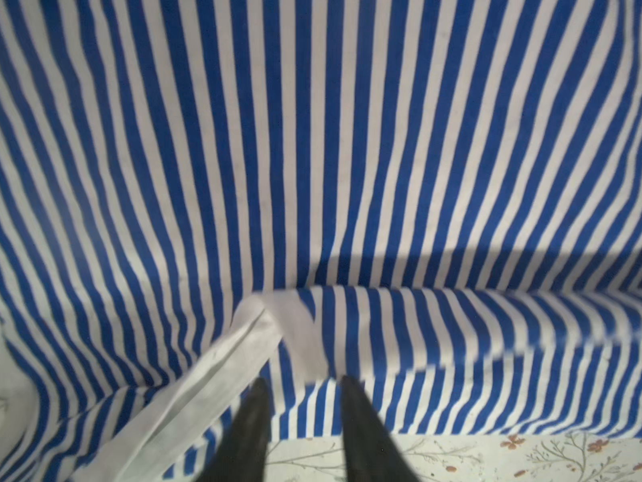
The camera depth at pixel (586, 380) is 5.5 in.
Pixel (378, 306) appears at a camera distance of 4.7 in.
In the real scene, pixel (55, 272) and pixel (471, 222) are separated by 7.0 in, point to point.
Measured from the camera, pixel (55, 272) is 4.4 in away.
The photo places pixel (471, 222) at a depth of 4.5 in.
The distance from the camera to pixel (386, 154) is 4.0 in.
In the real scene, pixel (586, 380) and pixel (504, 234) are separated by 3.5 in, point to point.
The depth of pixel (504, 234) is 4.6 in.
